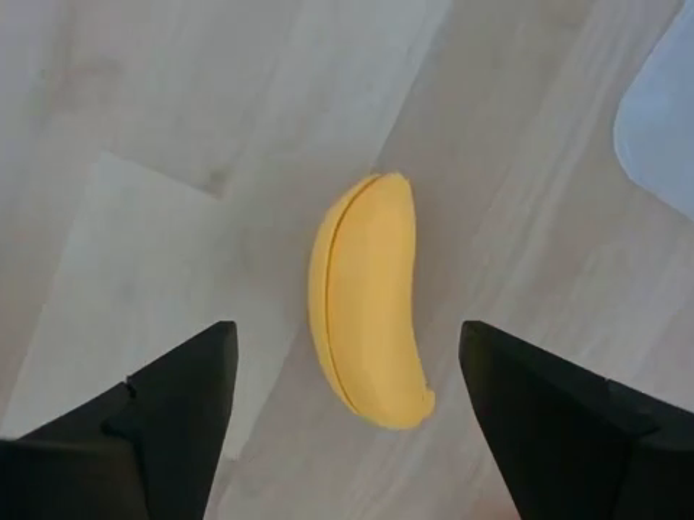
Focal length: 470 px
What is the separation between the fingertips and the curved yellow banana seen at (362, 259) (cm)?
4.3
